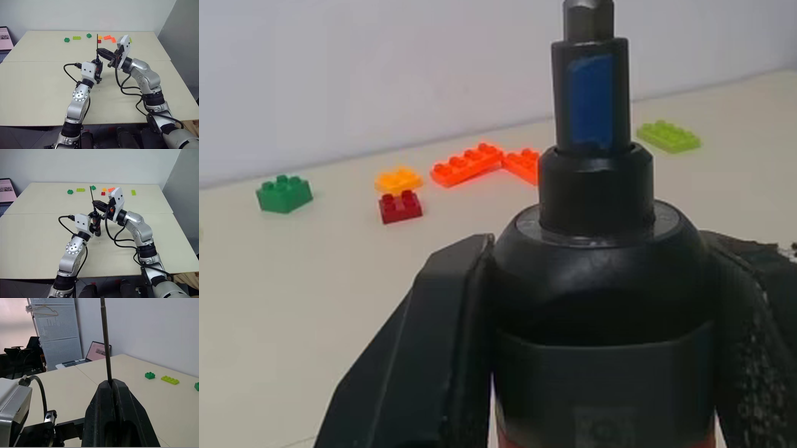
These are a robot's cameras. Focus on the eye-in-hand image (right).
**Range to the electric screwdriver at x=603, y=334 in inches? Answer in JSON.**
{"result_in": 3.1}

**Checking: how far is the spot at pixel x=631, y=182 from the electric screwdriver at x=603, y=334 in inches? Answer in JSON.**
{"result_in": 0.8}

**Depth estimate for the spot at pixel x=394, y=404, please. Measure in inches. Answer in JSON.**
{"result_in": 2.5}

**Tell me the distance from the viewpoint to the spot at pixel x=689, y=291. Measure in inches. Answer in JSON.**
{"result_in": 3.1}

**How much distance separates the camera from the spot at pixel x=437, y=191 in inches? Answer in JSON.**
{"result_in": 20.7}

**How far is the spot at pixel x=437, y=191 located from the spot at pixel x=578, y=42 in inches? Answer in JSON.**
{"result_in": 17.8}

